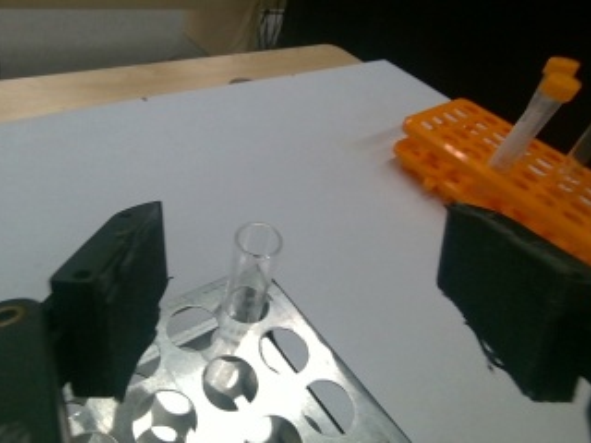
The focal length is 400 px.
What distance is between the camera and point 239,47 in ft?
6.005

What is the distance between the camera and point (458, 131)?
38.9 cm

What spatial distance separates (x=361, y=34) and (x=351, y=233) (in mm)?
1245

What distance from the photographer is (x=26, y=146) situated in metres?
0.282

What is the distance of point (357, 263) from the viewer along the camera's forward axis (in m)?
0.294

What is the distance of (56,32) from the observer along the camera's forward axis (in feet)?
5.828

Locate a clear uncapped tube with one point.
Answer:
[246, 285]

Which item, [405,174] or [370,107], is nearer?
[405,174]

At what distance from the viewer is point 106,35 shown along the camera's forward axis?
1.886 meters

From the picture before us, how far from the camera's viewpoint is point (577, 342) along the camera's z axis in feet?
0.238

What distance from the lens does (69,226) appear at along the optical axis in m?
0.243

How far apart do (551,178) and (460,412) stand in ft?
0.768

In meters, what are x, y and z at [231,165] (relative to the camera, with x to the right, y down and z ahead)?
(-0.054, -0.047, 0.335)

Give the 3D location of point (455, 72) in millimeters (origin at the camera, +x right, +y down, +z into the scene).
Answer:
(441, -414, 1151)

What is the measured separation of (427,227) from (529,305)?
0.279m

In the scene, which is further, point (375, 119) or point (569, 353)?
point (375, 119)

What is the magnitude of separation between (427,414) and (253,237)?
0.165 metres

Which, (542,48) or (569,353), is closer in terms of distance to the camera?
(569,353)
